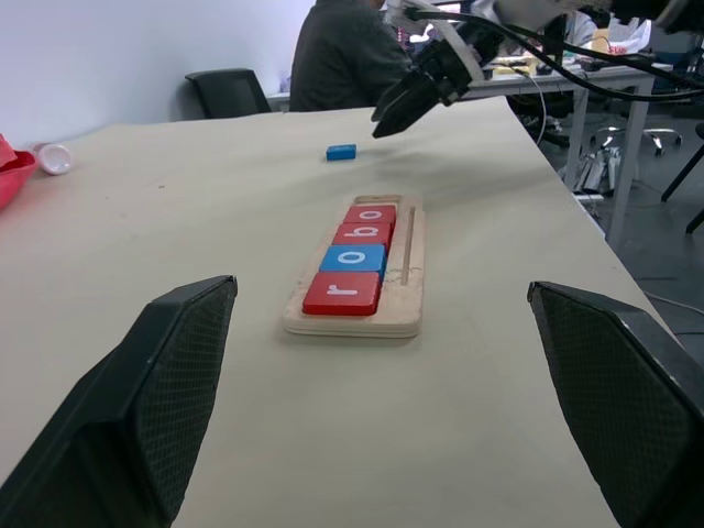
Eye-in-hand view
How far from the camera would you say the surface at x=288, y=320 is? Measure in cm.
17.9 centimetres.
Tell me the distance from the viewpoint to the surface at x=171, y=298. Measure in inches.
3.0 inches.
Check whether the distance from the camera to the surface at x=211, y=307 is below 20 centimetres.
Yes.
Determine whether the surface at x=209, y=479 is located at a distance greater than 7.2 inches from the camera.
No.
